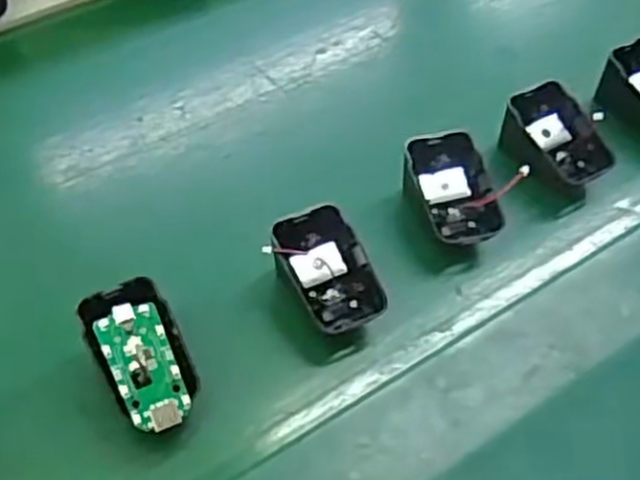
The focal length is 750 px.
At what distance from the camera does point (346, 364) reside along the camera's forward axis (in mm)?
407

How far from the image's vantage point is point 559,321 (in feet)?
1.416

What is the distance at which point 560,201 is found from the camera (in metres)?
0.505

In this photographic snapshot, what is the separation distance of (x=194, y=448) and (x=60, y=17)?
0.388m

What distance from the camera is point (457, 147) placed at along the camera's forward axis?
0.469 m

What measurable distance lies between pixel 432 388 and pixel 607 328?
4.33 inches

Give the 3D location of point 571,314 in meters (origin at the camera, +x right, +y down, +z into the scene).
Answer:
(0.135, 0.043, 0.436)

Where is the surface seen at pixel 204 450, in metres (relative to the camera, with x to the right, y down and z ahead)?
(-0.058, 0.104, 0.359)

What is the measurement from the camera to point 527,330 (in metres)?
0.426

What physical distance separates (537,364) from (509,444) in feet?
0.172

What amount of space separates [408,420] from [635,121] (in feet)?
0.921

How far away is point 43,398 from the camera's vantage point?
0.375 metres

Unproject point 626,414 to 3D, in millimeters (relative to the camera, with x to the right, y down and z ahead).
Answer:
(150, 88, 395)

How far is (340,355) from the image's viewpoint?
1.346 ft

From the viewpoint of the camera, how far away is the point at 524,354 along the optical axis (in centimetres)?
41.6

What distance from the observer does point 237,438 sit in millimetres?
366
